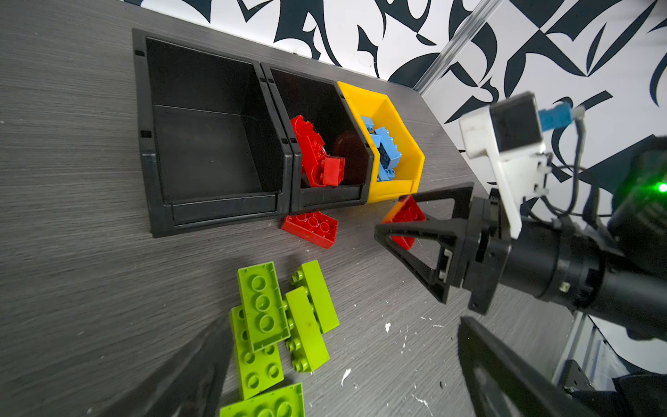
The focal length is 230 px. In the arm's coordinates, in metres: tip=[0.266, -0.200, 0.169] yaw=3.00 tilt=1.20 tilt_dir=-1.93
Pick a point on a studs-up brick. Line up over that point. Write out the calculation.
Studs-up brick: pixel (258, 365)
Going straight down, the gripper lands at: (257, 369)
Offset right in the image ~ 0.000 m
Offset up in the image ~ 0.003 m
Image right, in the arm's axes = (cos(yaw), sin(yaw)) = (cos(3.00), sin(3.00)) = (-0.990, 0.141)
Image up, in the arm's axes = (-sin(yaw), cos(yaw)) = (-0.141, -0.990)
Move = offset right * image right + offset up * image up = 0.000 * (-0.990, 0.141) + 0.003 * (-0.141, -0.990) = (0.000, -0.003) m
Goal = tip + move = (0.266, -0.200) + (0.000, -0.003) = (0.266, -0.203) m
Length of the move = sqrt(0.000**2 + (-0.003)**2) = 0.003 m
Already lined up (within 0.02 m)? 0.003 < 0.02, so yes
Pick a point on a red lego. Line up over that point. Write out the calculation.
Red lego: pixel (313, 226)
Going straight down, the gripper lands at: (257, 369)
Offset right in the image ~ 0.037 m
Offset up in the image ~ 0.133 m
Image right, in the arm's axes = (cos(yaw), sin(yaw)) = (cos(3.00), sin(3.00)) = (-0.990, 0.141)
Image up, in the arm's axes = (-sin(yaw), cos(yaw)) = (-0.141, -0.990)
Move = offset right * image right + offset up * image up = 0.037 * (-0.990, 0.141) + 0.133 * (-0.141, -0.990) = (-0.055, -0.126) m
Goal = tip + move = (0.266, -0.200) + (-0.055, -0.126) = (0.211, -0.326) m
Length of the move = sqrt((-0.055)**2 + (-0.126)**2) = 0.137 m
Already lined up (within 0.02 m)? 0.137 >= 0.02, so no
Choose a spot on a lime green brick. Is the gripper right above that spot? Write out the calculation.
Lime green brick: pixel (309, 278)
Going straight down, the gripper lands at: (257, 369)
Offset right in the image ~ 0.033 m
Offset up in the image ~ 0.070 m
Image right, in the arm's axes = (cos(yaw), sin(yaw)) = (cos(3.00), sin(3.00)) = (-0.990, 0.141)
Image up, in the arm's axes = (-sin(yaw), cos(yaw)) = (-0.141, -0.990)
Move = offset right * image right + offset up * image up = 0.033 * (-0.990, 0.141) + 0.070 * (-0.141, -0.990) = (-0.043, -0.065) m
Goal = tip + move = (0.266, -0.200) + (-0.043, -0.065) = (0.223, -0.265) m
Length of the move = sqrt((-0.043)**2 + (-0.065)**2) = 0.078 m
Lined up (within 0.02 m)? 0.078 >= 0.02, so no
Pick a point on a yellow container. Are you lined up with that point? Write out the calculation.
Yellow container: pixel (371, 105)
Going straight down, the gripper lands at: (257, 369)
Offset right in the image ~ 0.118 m
Offset up in the image ~ 0.384 m
Image right, in the arm's axes = (cos(yaw), sin(yaw)) = (cos(3.00), sin(3.00)) = (-0.990, 0.141)
Image up, in the arm's axes = (-sin(yaw), cos(yaw)) = (-0.141, -0.990)
Move = offset right * image right + offset up * image up = 0.118 * (-0.990, 0.141) + 0.384 * (-0.141, -0.990) = (-0.171, -0.364) m
Goal = tip + move = (0.266, -0.200) + (-0.171, -0.364) = (0.095, -0.564) m
Length of the move = sqrt((-0.171)**2 + (-0.364)**2) = 0.402 m
Lined up (within 0.02 m)? 0.402 >= 0.02, so no
